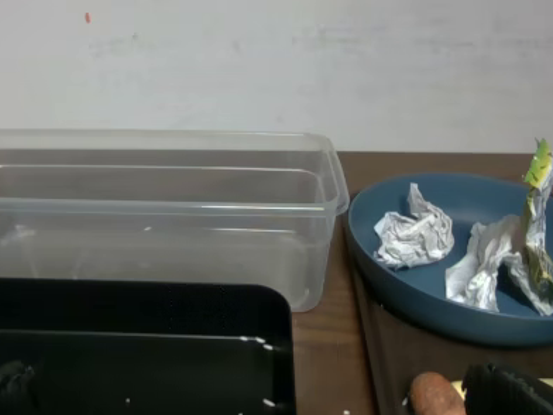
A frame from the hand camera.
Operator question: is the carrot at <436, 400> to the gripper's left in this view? no
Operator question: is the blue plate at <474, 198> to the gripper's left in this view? no
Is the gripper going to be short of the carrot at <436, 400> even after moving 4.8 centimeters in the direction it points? yes
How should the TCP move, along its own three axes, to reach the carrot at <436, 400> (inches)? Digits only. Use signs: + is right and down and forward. 4.0, 4.9, 4.4
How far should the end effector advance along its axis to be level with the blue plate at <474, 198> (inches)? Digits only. 13.0
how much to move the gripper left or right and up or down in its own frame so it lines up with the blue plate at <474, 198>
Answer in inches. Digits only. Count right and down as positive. 8.4, 3.9
